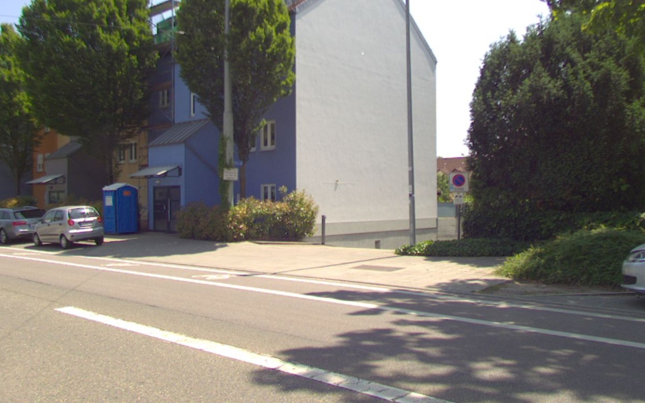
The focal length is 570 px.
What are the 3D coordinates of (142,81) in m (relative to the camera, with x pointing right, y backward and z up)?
(-9.05, -28.44, 5.85)

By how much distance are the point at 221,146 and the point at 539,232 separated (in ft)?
50.1

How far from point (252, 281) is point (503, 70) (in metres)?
9.73

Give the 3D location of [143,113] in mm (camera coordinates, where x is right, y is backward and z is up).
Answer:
(-8878, -27957, 4247)

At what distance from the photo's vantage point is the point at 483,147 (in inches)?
623

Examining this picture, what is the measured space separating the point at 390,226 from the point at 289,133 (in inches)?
316

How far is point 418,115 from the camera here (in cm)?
3109

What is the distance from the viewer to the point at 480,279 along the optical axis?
37.2 ft

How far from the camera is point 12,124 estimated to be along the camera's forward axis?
113 ft

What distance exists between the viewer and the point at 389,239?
94.6ft

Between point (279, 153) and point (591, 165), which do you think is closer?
point (591, 165)

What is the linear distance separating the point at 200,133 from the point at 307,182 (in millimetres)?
5379

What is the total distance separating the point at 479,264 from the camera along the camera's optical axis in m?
13.7

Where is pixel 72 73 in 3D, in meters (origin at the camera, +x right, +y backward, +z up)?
(-11.46, -25.74, 5.66)

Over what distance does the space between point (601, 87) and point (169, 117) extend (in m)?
21.4

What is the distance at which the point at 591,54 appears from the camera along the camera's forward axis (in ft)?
48.4

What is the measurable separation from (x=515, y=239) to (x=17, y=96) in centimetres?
3078

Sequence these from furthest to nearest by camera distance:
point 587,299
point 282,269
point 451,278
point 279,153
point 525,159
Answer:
point 279,153, point 525,159, point 282,269, point 451,278, point 587,299

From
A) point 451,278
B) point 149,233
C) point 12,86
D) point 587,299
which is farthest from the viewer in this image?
point 12,86

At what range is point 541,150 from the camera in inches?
589

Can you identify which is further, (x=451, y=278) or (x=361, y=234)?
(x=361, y=234)

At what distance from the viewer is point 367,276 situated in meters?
12.1

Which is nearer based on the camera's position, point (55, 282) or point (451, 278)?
point (55, 282)
